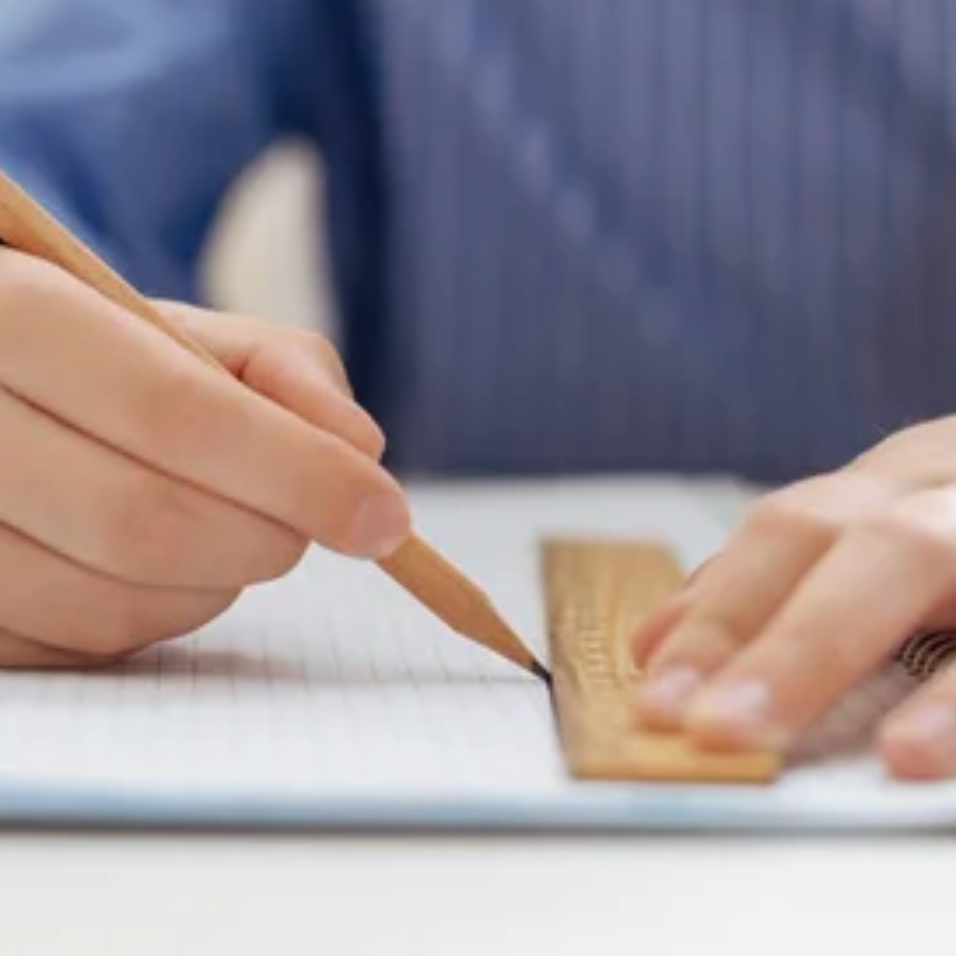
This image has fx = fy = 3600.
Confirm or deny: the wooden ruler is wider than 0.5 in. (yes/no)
Yes.
